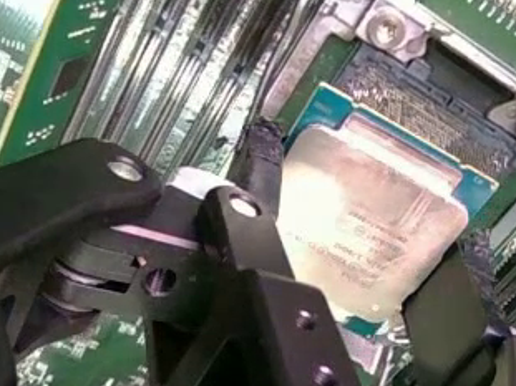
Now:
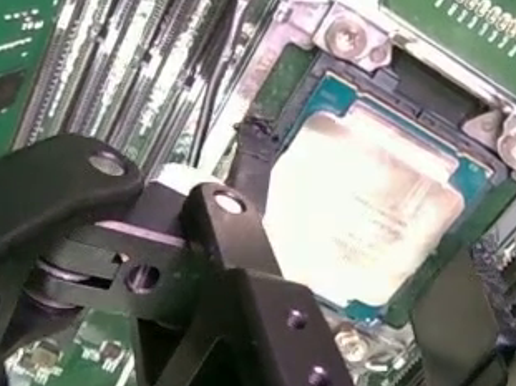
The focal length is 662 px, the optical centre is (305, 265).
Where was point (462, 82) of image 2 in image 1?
[490, 72]
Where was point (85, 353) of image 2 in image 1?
[122, 328]
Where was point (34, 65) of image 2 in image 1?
[93, 51]
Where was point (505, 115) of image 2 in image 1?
out of view
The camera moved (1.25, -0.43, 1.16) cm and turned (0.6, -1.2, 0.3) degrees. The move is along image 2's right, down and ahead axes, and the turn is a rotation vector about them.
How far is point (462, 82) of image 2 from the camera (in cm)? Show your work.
In image 1: (490, 72)
Lens distortion: small
Corrected for the turn = (490, 72) rotated by (-0.6, 1.2, -0.3) degrees = (503, 77)
Disparity in x = 503 - 462 = 41 px
Pixels from centre = 503 - 305 = 198 px
Depth = (focal length × move right - pixels from centre × move ahead) / disparity = (662 × 1.25 - 198 × 1.16) / 41 = (827.5 - 229.68) / 41 = 597.82 / 41 = 14.6 cm
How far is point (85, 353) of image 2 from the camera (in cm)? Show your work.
In image 1: (122, 328)
Lens distortion: small
Corrected for the turn = (122, 328) rotated by (-0.6, 1.2, -0.3) degrees = (137, 336)
Disparity in x = 137 - 85 = 52 px
Pixels from centre = 137 - 305 = -168 px
Depth = (focal length × move right - pixels from centre × move ahead) / disparity = (662 × 1.25 - (-168) × 1.16) / 52 = (827.5 - (-194.88)) / 52 = 1022.38 / 52 = 19.7 cm
